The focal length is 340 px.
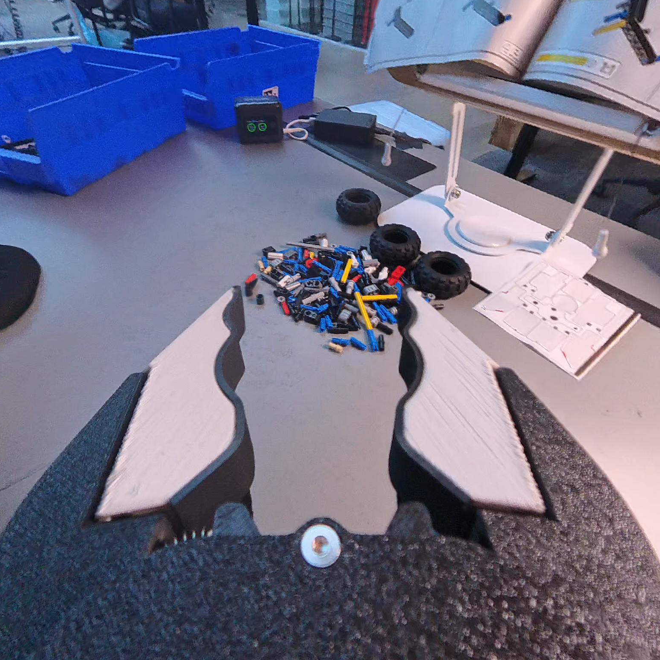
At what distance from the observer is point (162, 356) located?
94mm

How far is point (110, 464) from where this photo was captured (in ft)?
0.22

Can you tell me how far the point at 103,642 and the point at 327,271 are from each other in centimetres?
33.3

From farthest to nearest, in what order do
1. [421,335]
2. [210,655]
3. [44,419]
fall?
[44,419]
[421,335]
[210,655]

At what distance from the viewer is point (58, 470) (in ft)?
0.22

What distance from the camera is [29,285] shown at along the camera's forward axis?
1.050 ft

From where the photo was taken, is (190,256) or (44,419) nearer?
(44,419)

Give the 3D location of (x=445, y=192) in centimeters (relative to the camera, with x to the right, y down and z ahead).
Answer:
(15.0, -18.0, 44.8)

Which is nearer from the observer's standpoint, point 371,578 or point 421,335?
point 371,578

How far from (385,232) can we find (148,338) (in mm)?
265

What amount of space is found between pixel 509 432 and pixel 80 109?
559 millimetres

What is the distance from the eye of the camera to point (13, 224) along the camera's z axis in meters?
0.40

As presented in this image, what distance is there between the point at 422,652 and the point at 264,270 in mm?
342

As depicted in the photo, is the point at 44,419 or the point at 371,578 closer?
the point at 371,578

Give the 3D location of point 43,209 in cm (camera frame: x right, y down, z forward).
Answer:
(-35.9, -15.1, 42.3)

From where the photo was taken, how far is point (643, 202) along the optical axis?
199.5cm

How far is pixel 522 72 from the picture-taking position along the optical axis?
0.28 meters

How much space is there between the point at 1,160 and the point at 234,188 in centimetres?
27.3

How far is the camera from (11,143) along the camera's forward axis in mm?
518

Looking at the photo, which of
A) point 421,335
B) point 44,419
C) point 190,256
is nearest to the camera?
point 421,335

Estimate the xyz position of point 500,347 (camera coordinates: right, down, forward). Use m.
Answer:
(0.154, 0.015, 0.315)

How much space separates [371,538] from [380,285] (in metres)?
0.31

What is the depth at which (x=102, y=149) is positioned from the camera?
46.1cm
